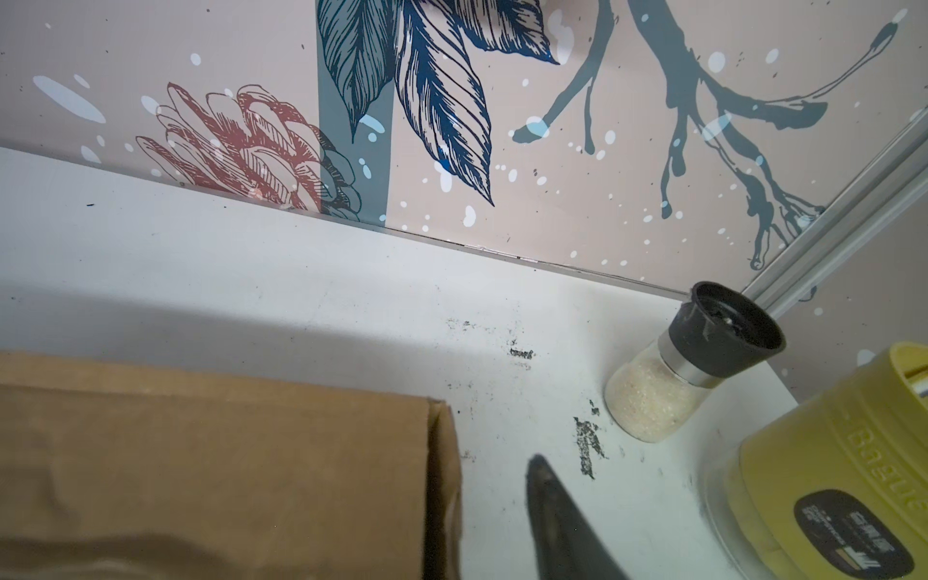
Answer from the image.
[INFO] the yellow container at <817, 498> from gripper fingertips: 237 mm
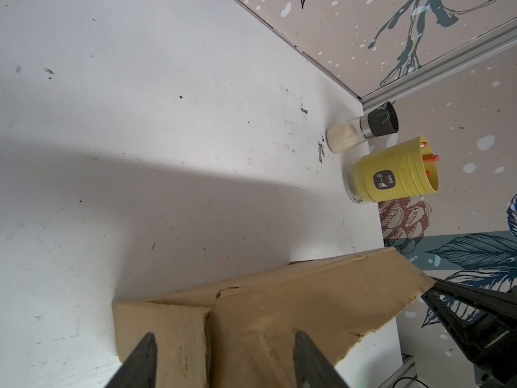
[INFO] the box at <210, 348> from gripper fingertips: 30 mm
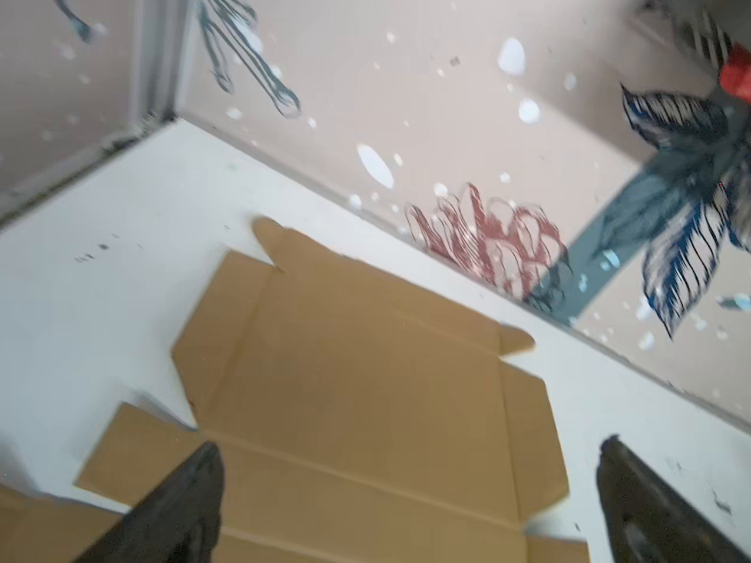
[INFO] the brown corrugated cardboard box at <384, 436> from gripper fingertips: 269 mm
